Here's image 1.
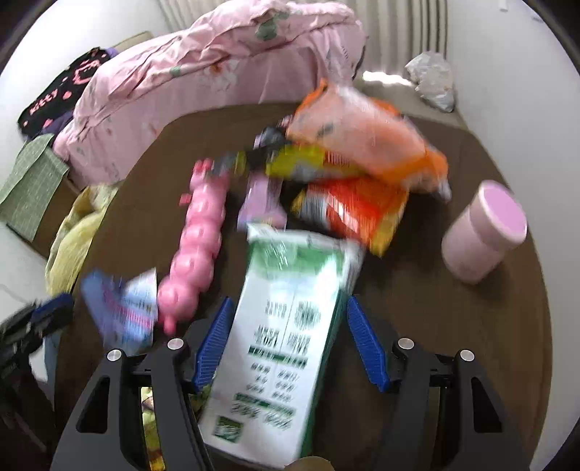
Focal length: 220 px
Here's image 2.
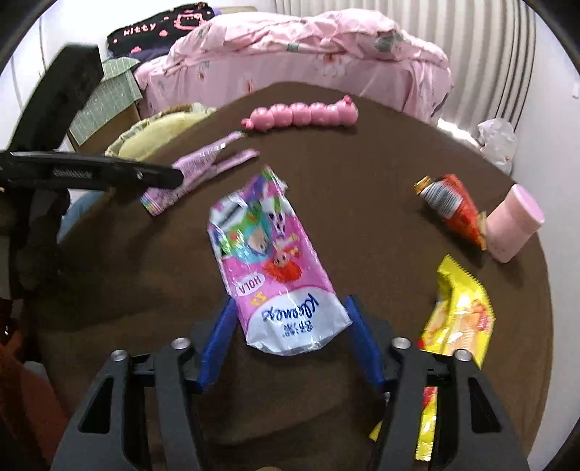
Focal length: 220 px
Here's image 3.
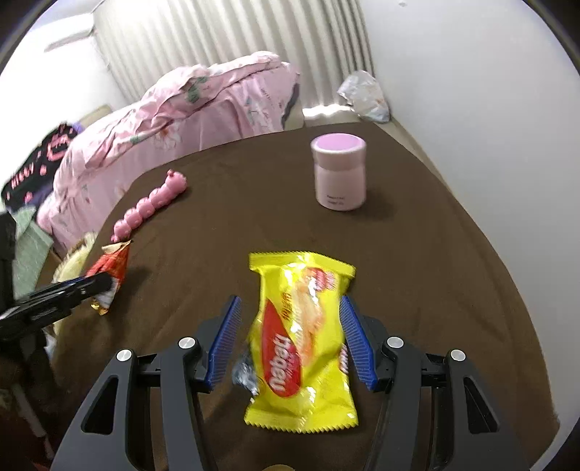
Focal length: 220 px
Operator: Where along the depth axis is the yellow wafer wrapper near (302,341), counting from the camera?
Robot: Roughly 13.2 centimetres from the viewpoint.
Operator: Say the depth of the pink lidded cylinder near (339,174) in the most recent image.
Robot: I'd say 19.6 centimetres.
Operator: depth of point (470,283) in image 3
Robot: It's 13.6 centimetres away.
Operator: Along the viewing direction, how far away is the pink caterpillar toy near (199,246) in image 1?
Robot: Roughly 15.3 centimetres from the viewpoint.
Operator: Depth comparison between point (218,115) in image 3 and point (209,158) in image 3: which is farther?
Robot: I think point (218,115) in image 3.
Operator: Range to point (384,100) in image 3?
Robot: Approximately 139.5 centimetres.
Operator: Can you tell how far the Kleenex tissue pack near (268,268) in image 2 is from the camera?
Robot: Looks like 12.8 centimetres.
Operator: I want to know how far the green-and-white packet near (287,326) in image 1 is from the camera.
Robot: It's roughly 9.7 centimetres from the lens.
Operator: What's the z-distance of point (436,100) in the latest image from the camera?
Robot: About 70.3 centimetres.
